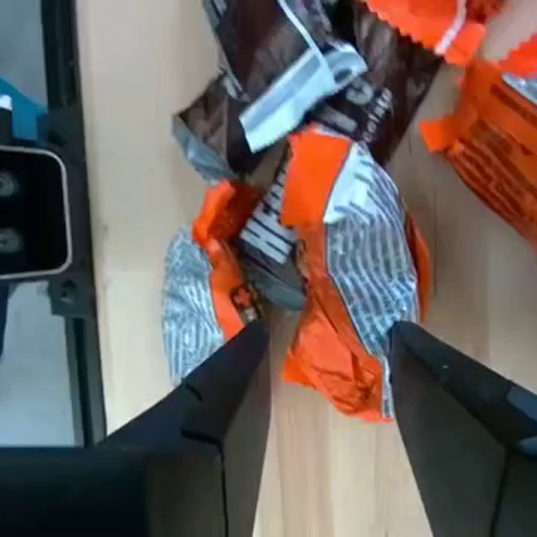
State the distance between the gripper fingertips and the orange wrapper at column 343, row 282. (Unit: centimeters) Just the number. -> 1.6
